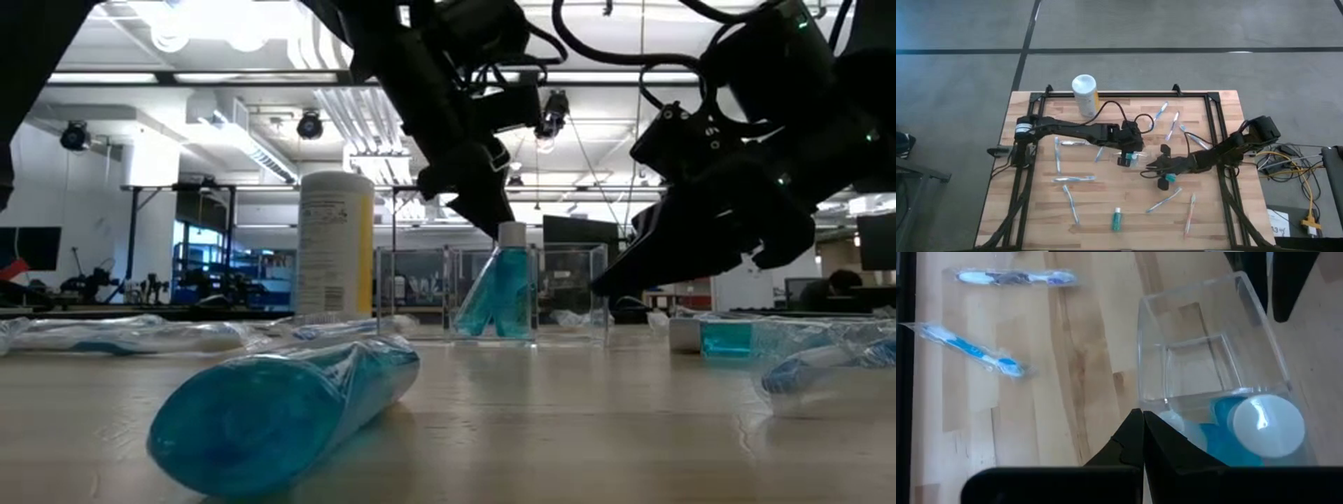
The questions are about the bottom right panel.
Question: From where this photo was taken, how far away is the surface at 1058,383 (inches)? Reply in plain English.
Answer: The camera is separated from the surface at 1058,383 by 8.8 inches.

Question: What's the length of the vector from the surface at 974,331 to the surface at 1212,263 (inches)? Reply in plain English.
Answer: A string stretched from the surface at 974,331 to the surface at 1212,263 would measure 10.7 inches.

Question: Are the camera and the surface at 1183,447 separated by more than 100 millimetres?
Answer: no

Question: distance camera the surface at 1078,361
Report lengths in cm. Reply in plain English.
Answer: Looking through the camera, the surface at 1078,361 is about 22.1 centimetres away.

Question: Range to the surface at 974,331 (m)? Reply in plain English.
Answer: The camera sees the surface at 974,331 at a depth of 0.273 metres.

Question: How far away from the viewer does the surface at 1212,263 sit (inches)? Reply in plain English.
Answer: Along the camera's viewing axis, the surface at 1212,263 is 7.6 inches out.

